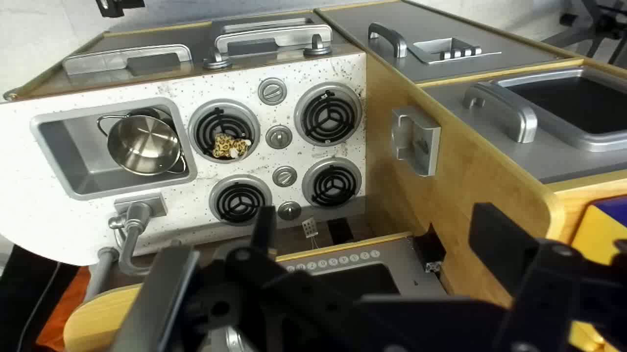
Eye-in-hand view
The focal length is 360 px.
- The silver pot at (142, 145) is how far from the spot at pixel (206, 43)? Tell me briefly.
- Approximately 25.6 cm.
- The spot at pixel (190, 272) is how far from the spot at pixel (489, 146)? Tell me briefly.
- Approximately 30.7 cm.
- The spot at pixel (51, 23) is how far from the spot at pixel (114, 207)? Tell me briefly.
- Approximately 64.9 cm.
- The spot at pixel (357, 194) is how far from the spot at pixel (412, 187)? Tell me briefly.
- Approximately 29.3 cm.
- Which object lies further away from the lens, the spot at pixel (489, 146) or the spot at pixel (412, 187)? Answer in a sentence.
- The spot at pixel (412, 187), it's more distant.
